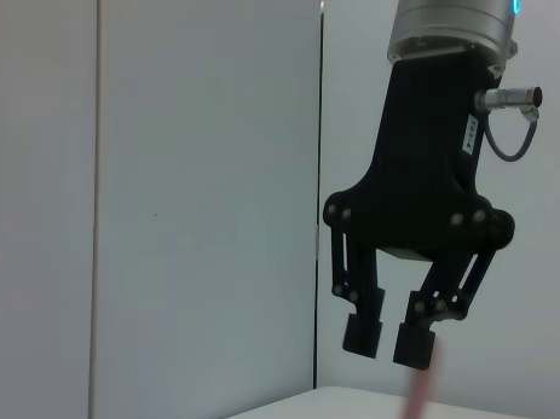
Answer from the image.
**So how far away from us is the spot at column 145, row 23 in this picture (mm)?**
Its depth is about 645 mm.

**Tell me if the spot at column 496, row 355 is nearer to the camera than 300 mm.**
no

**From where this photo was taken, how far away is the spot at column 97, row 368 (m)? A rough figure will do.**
The depth is 0.60 m.

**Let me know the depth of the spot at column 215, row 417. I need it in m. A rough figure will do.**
Around 0.75 m.

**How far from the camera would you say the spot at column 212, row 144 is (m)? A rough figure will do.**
Depth: 0.73 m.

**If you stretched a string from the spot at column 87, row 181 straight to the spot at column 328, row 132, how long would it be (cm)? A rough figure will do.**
Best guess: 41 cm.

